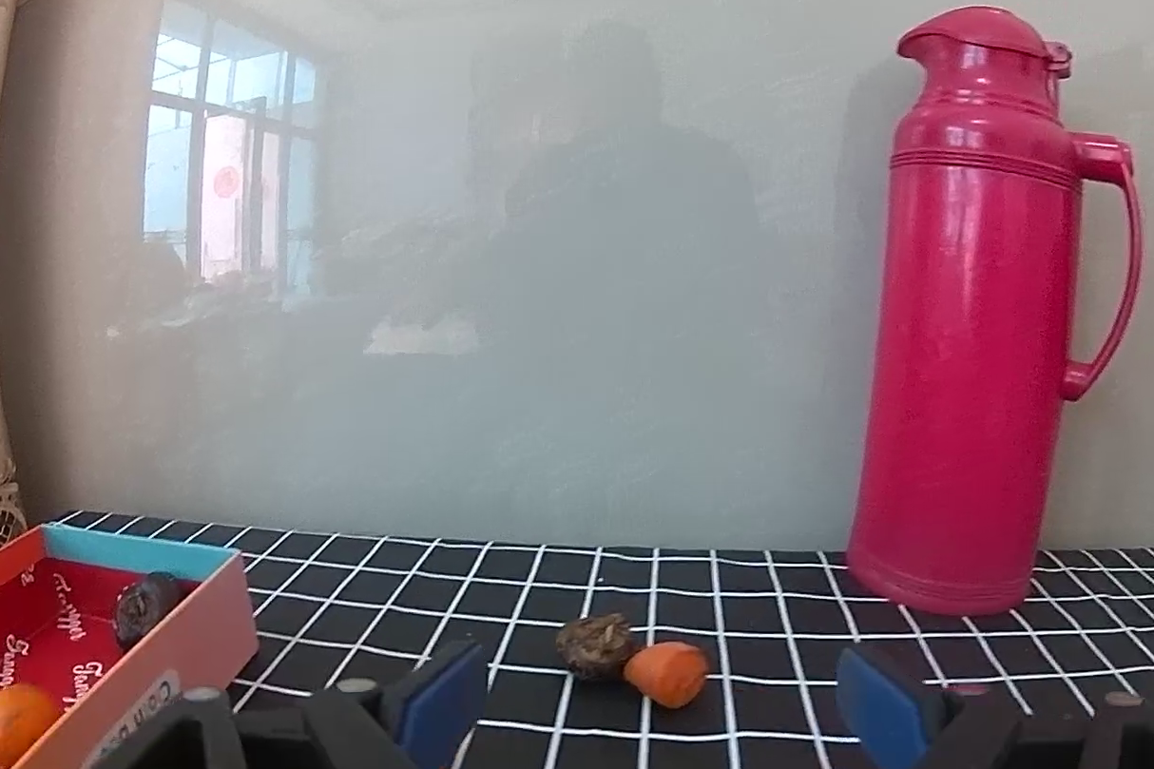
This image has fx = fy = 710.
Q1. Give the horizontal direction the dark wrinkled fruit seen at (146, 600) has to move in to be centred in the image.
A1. right

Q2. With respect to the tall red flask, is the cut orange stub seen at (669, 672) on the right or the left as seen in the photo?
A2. left

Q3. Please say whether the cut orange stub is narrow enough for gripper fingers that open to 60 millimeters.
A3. Yep

